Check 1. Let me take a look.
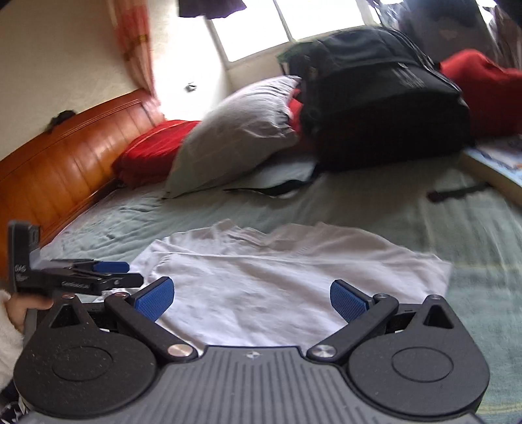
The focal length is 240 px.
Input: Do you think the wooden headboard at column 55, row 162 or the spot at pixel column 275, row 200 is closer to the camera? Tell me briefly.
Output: Pretty sure it's the spot at pixel column 275, row 200.
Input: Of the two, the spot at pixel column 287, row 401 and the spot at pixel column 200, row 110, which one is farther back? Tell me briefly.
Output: Farther: the spot at pixel column 200, row 110
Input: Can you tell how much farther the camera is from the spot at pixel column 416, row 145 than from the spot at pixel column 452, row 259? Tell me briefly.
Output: My estimate is 0.158 m.
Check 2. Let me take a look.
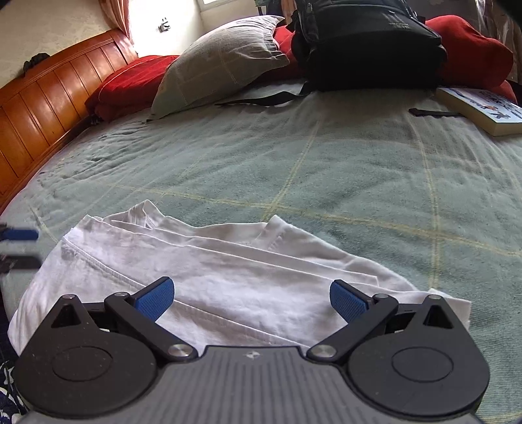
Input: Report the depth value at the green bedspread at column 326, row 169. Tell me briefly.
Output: It's about 0.260 m away.
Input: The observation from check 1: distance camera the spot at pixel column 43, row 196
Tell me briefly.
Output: Somewhere near 0.935 m.
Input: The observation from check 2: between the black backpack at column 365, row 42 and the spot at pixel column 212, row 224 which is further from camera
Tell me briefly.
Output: I'd go with the black backpack at column 365, row 42.
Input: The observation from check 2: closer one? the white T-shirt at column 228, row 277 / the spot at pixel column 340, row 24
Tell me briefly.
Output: Going with the white T-shirt at column 228, row 277.
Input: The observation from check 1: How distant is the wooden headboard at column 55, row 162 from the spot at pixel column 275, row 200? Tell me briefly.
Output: Roughly 1.291 m in a straight line.
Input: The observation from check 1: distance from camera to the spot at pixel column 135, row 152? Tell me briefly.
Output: Roughly 1.022 m from the viewpoint.
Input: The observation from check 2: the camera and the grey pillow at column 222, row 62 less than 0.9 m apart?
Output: Yes
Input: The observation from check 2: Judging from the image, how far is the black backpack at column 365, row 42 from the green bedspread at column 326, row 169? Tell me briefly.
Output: They're about 0.301 m apart.
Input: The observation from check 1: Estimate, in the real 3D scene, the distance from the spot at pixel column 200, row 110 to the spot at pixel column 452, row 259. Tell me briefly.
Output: Looks like 2.281 m.
